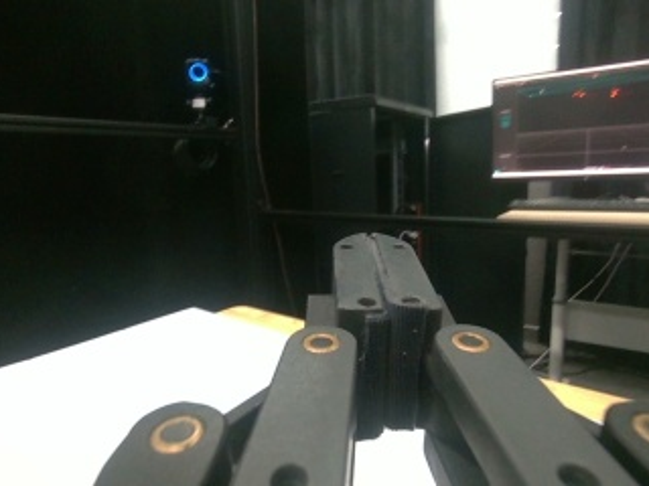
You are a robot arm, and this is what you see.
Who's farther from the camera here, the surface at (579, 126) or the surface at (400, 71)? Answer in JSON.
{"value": "surface at (400, 71)"}
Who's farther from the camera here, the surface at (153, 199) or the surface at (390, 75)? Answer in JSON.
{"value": "surface at (390, 75)"}
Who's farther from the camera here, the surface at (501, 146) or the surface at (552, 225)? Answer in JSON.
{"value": "surface at (501, 146)"}
